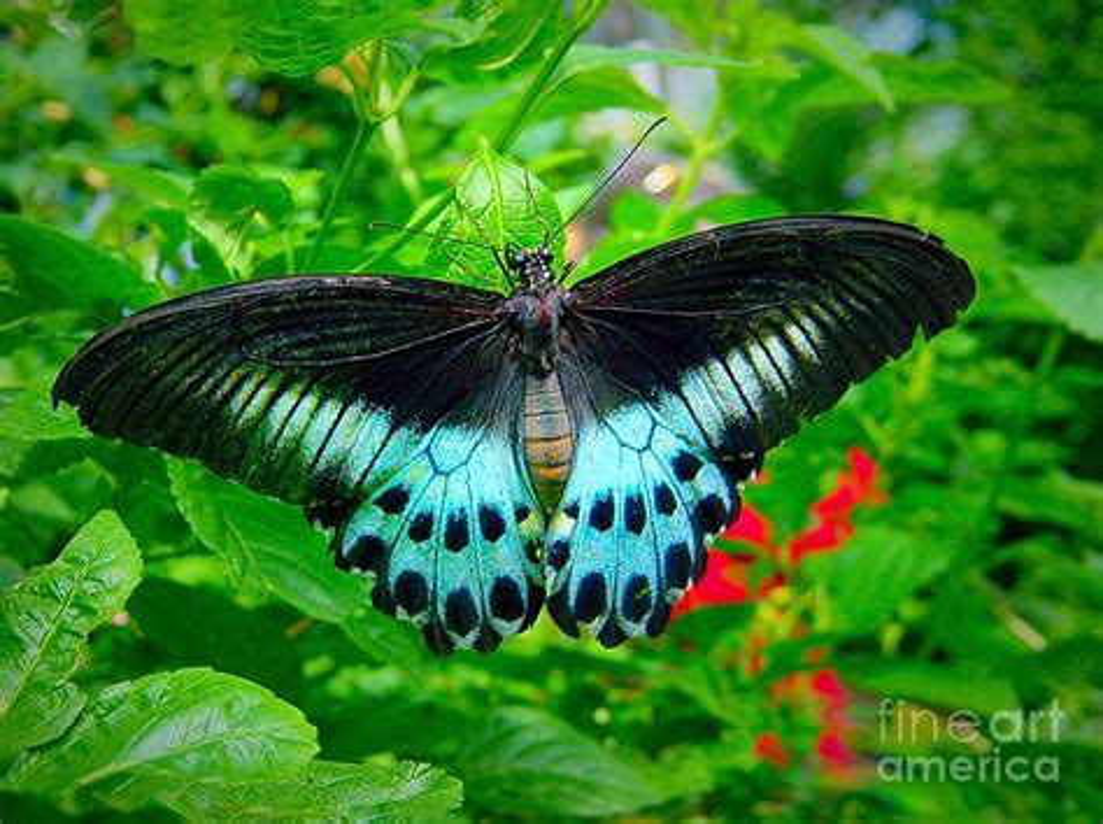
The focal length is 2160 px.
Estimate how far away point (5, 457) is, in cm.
40.2
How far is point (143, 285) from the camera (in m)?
0.435
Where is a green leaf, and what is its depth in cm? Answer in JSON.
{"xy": [171, 739], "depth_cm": 33.4}
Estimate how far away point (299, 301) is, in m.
0.392
